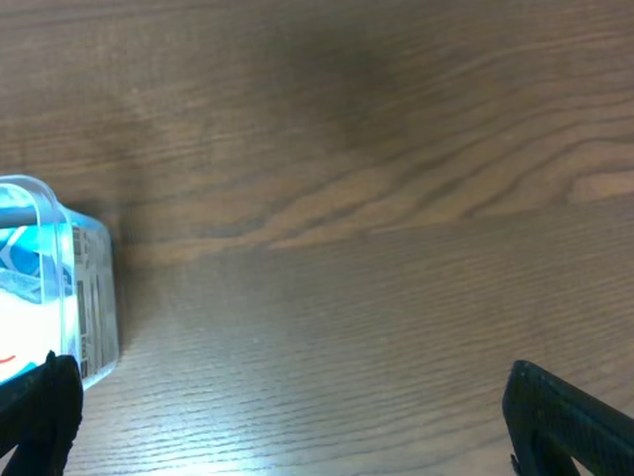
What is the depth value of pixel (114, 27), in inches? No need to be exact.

Approximately 12in.

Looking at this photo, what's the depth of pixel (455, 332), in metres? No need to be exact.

0.31m from the camera.

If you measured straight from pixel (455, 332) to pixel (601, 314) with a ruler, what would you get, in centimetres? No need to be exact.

Roughly 11cm in a straight line.

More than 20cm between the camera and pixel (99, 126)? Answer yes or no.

yes

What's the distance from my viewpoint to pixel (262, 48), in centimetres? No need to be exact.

About 32cm.

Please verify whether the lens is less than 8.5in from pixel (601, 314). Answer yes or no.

no

